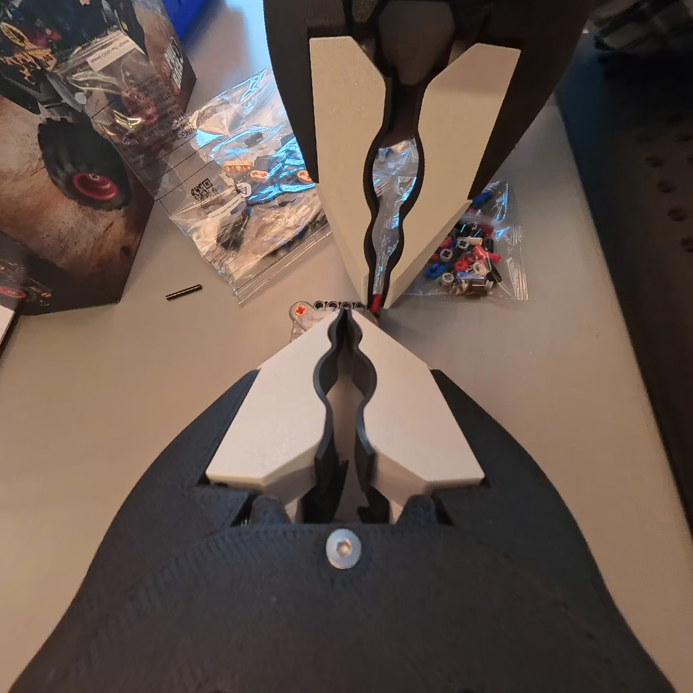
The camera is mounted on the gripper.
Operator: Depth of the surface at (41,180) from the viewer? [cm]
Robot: 15.3 cm
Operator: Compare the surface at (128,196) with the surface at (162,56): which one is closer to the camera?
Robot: the surface at (128,196)
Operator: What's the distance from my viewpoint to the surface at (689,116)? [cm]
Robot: 19.0 cm
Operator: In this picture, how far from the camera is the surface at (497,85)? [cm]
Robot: 8.9 cm
